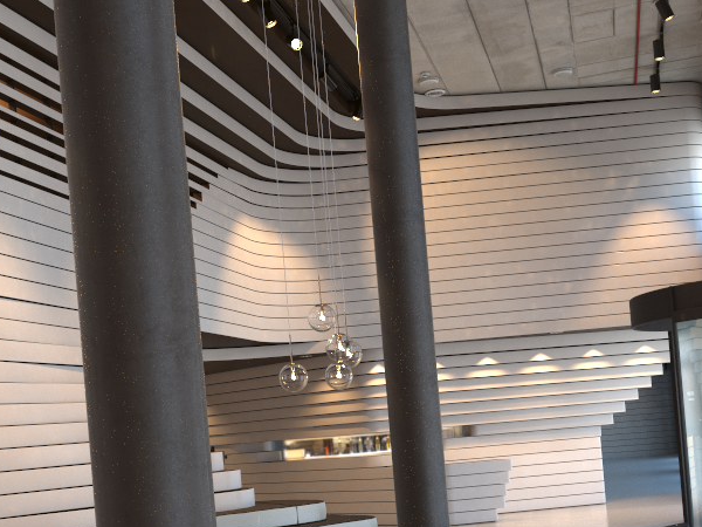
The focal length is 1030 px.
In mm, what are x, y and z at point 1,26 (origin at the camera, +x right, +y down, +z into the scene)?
(-2997, -2009, 9108)

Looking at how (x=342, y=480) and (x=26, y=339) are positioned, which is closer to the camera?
(x=26, y=339)

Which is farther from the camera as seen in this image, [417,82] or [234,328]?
[417,82]

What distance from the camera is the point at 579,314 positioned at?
15281mm

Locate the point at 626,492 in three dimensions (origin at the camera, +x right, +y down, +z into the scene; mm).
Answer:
(4931, 4076, 18338)

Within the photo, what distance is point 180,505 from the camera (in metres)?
3.00

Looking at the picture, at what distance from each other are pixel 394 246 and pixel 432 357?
2.72 feet

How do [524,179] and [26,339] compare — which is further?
[524,179]

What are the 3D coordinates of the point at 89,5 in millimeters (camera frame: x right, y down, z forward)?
(-785, -763, 3207)

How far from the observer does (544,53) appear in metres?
14.0

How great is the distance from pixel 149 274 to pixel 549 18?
10564mm

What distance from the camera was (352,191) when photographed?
15693mm

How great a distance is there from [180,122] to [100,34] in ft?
1.14

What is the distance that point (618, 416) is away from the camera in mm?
31216

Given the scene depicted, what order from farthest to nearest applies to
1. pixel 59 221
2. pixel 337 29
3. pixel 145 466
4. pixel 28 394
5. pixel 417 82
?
1. pixel 417 82
2. pixel 337 29
3. pixel 59 221
4. pixel 28 394
5. pixel 145 466

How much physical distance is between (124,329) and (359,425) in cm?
1314

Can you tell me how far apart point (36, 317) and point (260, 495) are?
925 centimetres

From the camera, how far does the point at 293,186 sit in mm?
15546

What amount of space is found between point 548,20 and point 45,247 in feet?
22.2

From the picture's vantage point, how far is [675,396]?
522 inches

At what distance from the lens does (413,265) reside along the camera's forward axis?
7417mm

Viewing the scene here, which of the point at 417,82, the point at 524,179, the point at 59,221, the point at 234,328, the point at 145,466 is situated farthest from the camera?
the point at 524,179

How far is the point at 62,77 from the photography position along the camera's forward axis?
10.7 feet
